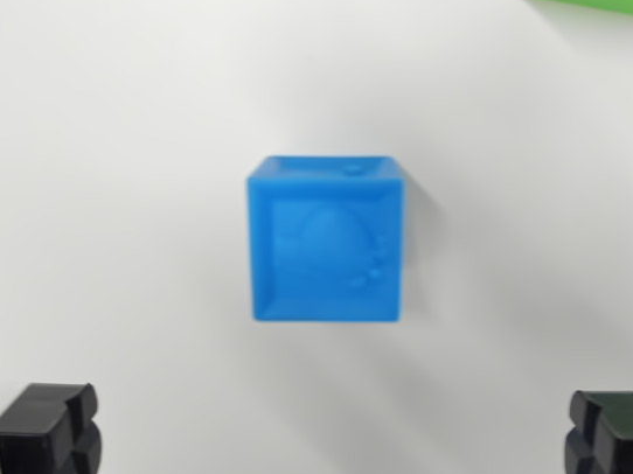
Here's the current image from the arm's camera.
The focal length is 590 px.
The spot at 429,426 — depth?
11.1 inches from the camera.

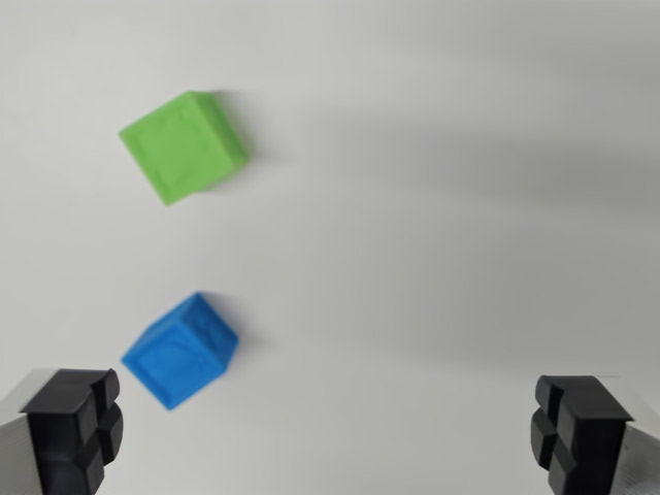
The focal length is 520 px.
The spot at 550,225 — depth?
15.7 inches from the camera.

